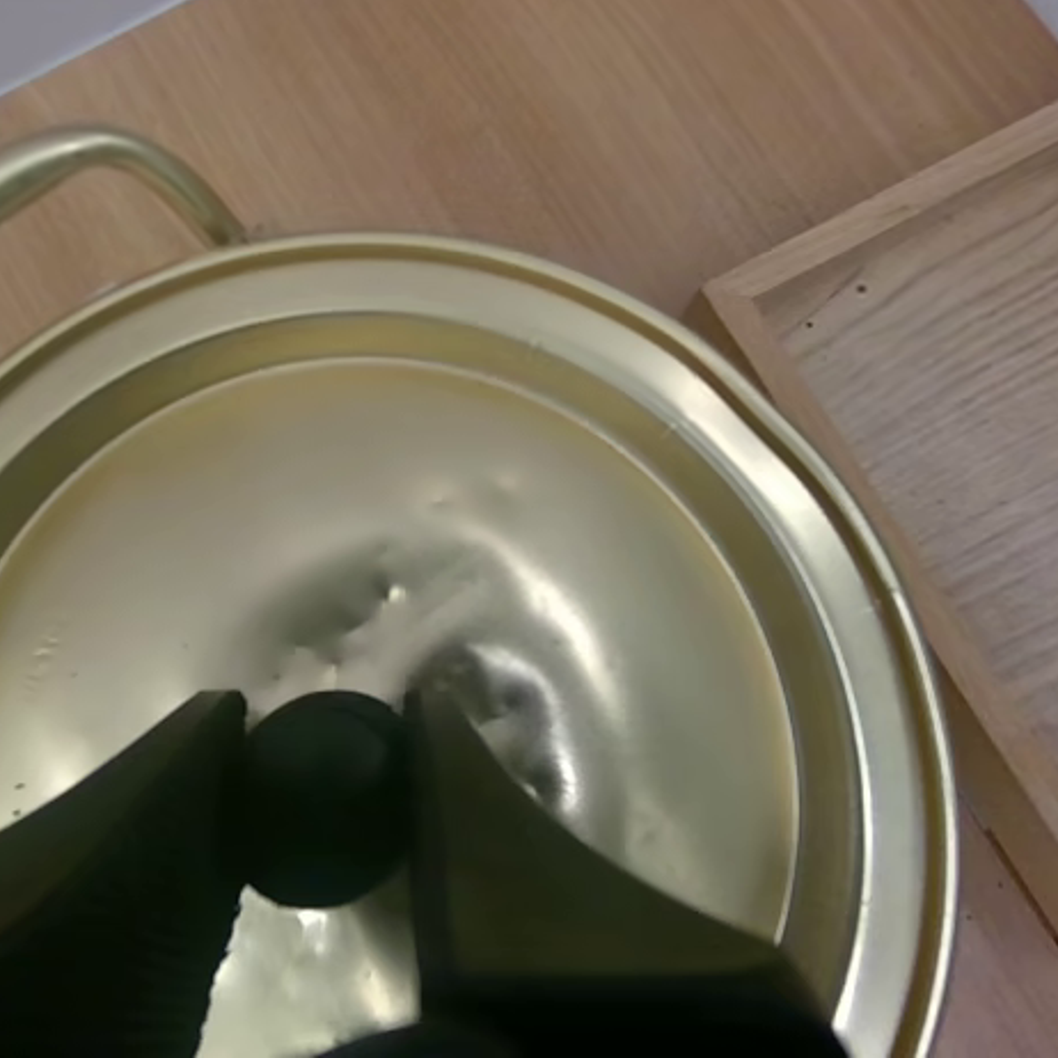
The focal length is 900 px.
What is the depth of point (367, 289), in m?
0.142
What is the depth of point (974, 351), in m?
0.202
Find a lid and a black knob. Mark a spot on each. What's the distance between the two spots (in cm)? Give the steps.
Lid: at (635, 555), depth: about 13.7 cm
Black knob: at (330, 804), depth: about 11.2 cm
Difference across the image: about 5.4 cm
Depth difference = 13.7 - 11.2 = 2.5 cm
Total distance = sqrt(difference across the image^2 + depth difference^2) = sqrt(5.4^2 + 2.5^2) = 6.0 cm
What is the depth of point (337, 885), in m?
0.113
